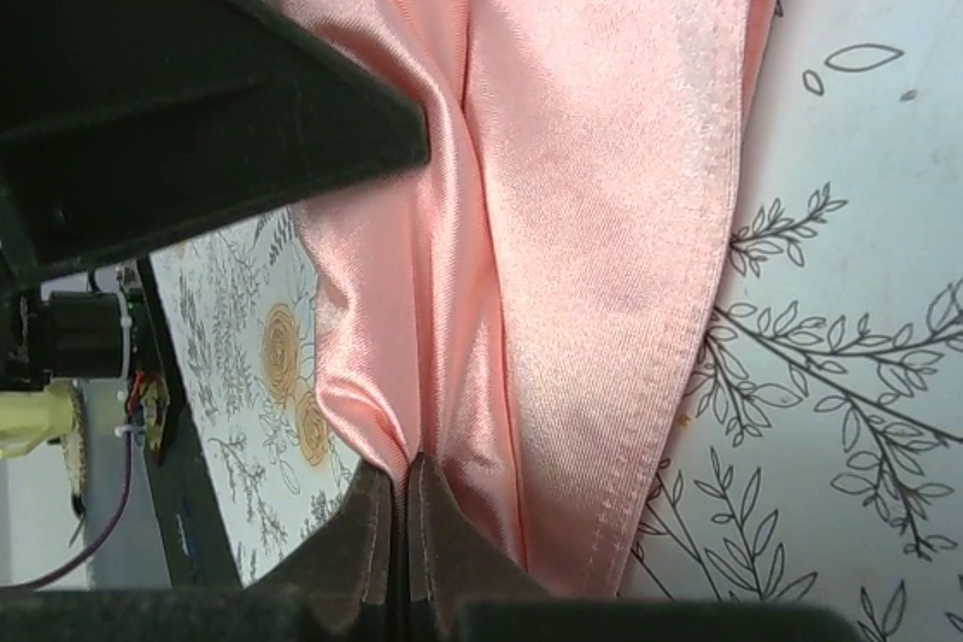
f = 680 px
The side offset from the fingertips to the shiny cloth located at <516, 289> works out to 0.9 inches to the right.
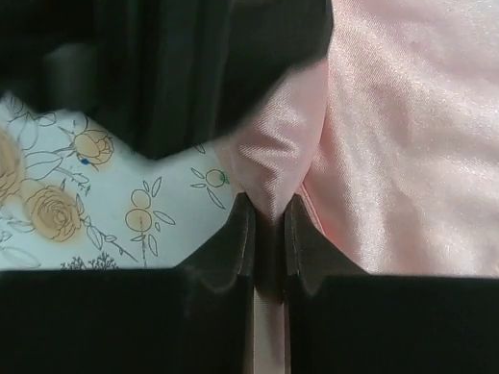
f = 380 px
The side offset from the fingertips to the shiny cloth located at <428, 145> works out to 2.4 inches to the right.
